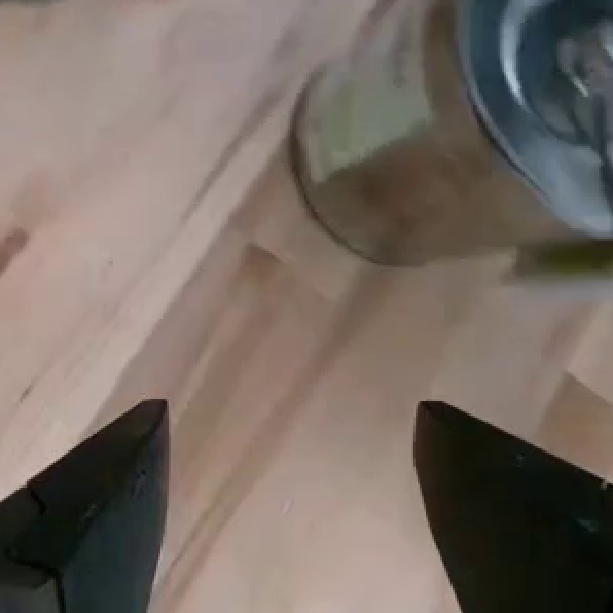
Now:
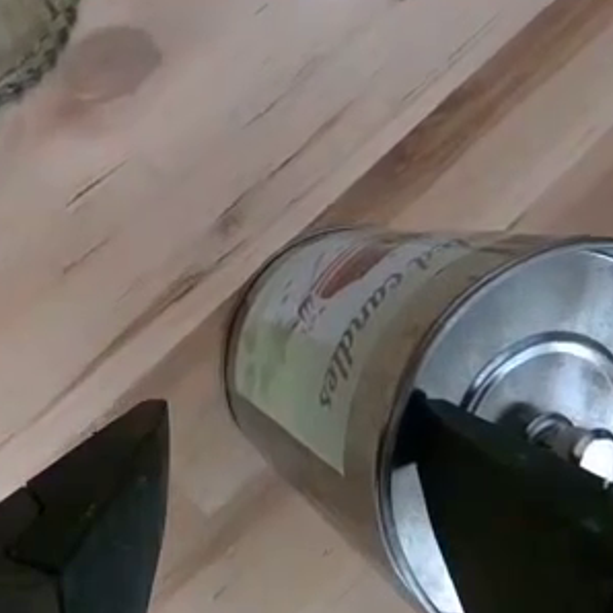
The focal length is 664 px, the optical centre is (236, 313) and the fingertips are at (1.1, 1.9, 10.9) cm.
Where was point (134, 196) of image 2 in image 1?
[206, 39]
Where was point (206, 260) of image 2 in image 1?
[275, 82]
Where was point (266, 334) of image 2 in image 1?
[331, 101]
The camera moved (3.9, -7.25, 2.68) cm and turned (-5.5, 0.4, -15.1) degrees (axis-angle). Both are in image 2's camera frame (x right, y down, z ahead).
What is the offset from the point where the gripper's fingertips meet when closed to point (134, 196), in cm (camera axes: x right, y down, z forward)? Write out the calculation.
Match in image 1: (206, 39)
Lens distortion: small
With the camera's turn undone = (206, 39) rotated by (5.5, -0.4, 15.1) degrees = (284, -37)
Parallax in y = -37 - 196 = -233 px
Pixels from centre = -37 - 313 = -350 px
Depth = (focal length · move down - pixels from centre · move ahead) / parallax = (664 · (-7.25) - (-350) · 2.68) / (-233) = (-4814 - (-938)) / (-233) = -3876 / (-233) = 16.6 cm
Right of the camera = (x - centre x) · depth / focal length = (134 - 236) · 16.6 / 664 = -2.6 cm
Down from the camera = (y - centre y) · depth / focal length = (196 - 313) · 16.6 / 664 = -2.9 cm
Offset = (right, down, depth) - fingertips = (-2.6, -2.9, 16.6) - (1.1, 1.9, 10.9) = (-3.7, -4.8, 5.7) cm
Between the fingers? no
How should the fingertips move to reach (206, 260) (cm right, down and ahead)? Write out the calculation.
Match in image 1: (275, 82)
Lens distortion: small
With the camera's turn undone = (275, 82) rotated by (5.5, -0.4, 15.1) degrees = (341, 27)
Parallax in y = 27 - 260 = -233 px
Pixels from centre = 27 - 313 = -286 px
Depth = (focal length · move down - pixels from centre · move ahead) / parallax = (664 · (-7.25) - (-286) · 2.68) / (-233) = (-4814 - (-766.48)) / (-233) = -4047.52 / (-233) = 17.4 cm
Right of the camera = (x - centre x) · depth / focal length = (206 - 236) · 17.4 / 664 = -0.8 cm
Down from the camera = (y - centre y) · depth / focal length = (260 - 313) · 17.4 / 664 = -1.4 cm
Offset = (right, down, depth) - fingertips = (-0.8, -1.4, 17.4) - (1.1, 1.9, 10.9) = (-1.9, -3.3, 6.5) cm
Between the fingers? no
